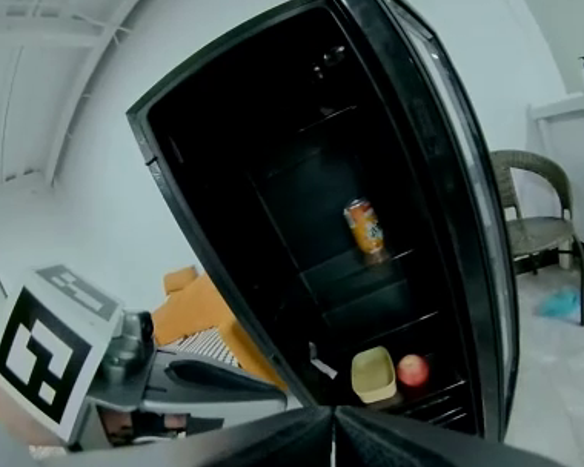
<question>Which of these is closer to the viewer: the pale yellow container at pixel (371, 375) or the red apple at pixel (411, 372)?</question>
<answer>red apple</answer>
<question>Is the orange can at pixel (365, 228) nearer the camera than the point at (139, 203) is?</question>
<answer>Yep.</answer>
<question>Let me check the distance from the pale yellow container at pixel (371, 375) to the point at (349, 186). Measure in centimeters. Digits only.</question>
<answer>52.3</answer>
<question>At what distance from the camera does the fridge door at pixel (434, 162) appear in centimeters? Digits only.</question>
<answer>26.2</answer>
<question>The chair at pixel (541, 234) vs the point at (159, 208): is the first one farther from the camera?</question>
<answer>Nope.</answer>
